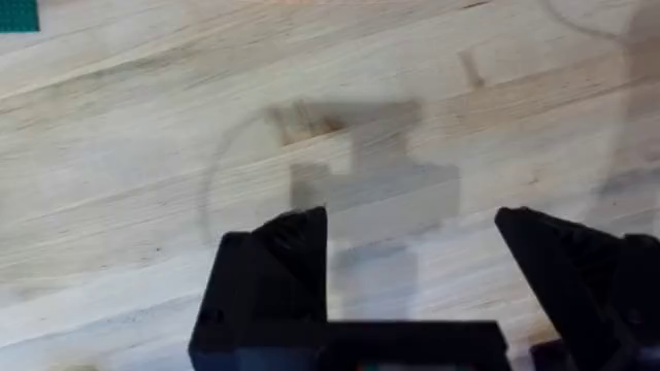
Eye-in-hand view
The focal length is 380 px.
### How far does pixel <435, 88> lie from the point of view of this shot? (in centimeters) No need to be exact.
43

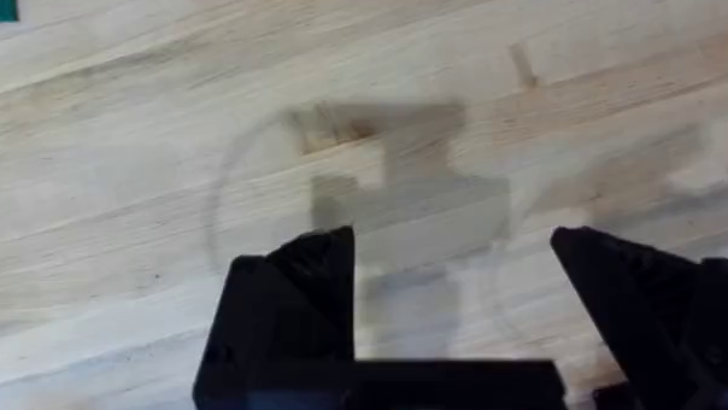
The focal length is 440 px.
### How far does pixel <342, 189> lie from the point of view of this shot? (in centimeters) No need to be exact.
43

